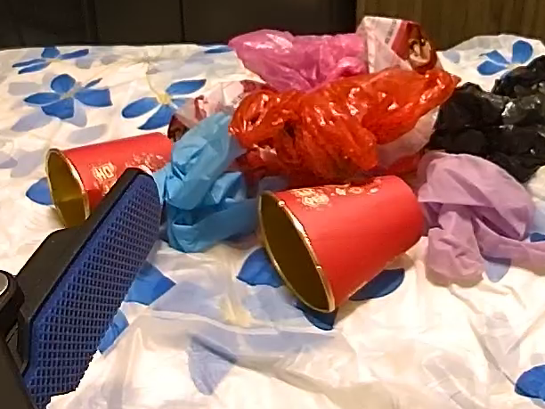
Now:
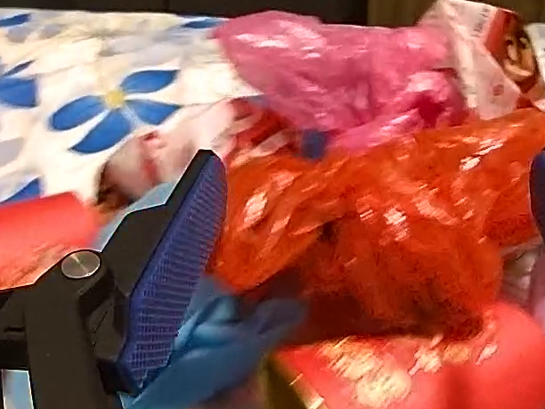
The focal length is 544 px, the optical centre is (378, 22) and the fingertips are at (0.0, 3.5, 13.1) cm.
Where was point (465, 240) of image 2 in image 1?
[352, 126]
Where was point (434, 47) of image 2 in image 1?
[355, 44]
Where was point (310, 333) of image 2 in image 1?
[285, 191]
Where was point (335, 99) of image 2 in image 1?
[299, 75]
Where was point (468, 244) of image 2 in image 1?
[354, 128]
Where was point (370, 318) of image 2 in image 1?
[315, 176]
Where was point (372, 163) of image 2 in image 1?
[311, 94]
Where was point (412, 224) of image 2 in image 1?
[327, 120]
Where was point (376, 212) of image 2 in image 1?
[311, 116]
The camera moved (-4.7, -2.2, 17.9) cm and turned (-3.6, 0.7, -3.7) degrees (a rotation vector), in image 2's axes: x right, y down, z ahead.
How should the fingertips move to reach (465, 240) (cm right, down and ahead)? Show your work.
Same point in image 1: (352, 126)
Lens distortion: too large to triangulate
Depth by eye ≈ 15.0 cm
Right of the camera ≈ 2.6 cm
Down from the camera ≈ 6.4 cm
Offset = (right, down, depth) - fingertips = (2.6, 6.4, 15.0) - (0.0, 3.5, 13.1) = (2.6, 2.9, 1.9) cm
Between the fingers? no
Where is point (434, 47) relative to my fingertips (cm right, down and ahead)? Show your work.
Same point in image 1: (355, 44)
Lens distortion: small
Without the rotation = (355, 44) rotated by (3.6, -0.7, 3.7) degrees = (348, 8)
Shift in x = 348 - 434 = -86 px
Pixels from centre = 348 - 378 = -30 px
Depth = (focal length * move right - pixels from centre * move ahead) / shift = (544 * (-4.7) - (-30) * 17.9) / (-86) = (-2556.8 - (-537)) / (-86) = -2019.8 / (-86) = 23.5 cm
Right of the camera = (x - centre x) * depth / focal length = (434 - 378) * 23.5 / 544 = 2.4 cm
Down from the camera = (y - centre y) * depth / focal length = (47 - 22) * 23.5 / 544 = 1.1 cm
Offset = (right, down, depth) - fingertips = (2.4, 1.1, 23.5) - (0.0, 3.5, 13.1) = (2.4, -2.4, 10.4) cm
Between the fingers? no
